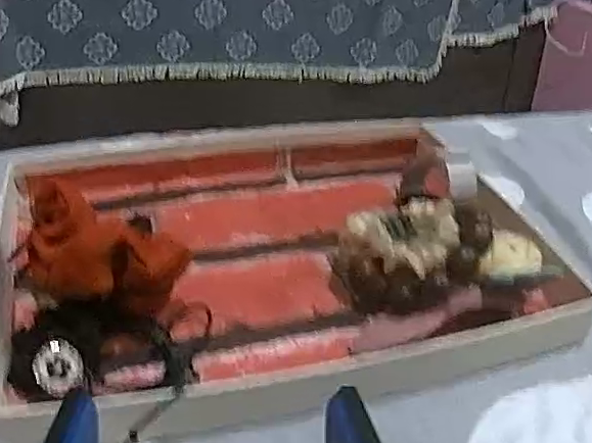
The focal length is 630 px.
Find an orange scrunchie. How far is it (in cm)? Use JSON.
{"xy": [79, 255], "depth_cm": 28.7}
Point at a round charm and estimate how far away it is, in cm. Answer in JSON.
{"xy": [55, 366], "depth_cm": 28.8}
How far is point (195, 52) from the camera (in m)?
1.529
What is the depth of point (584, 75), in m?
1.620
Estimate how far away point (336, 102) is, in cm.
170.4
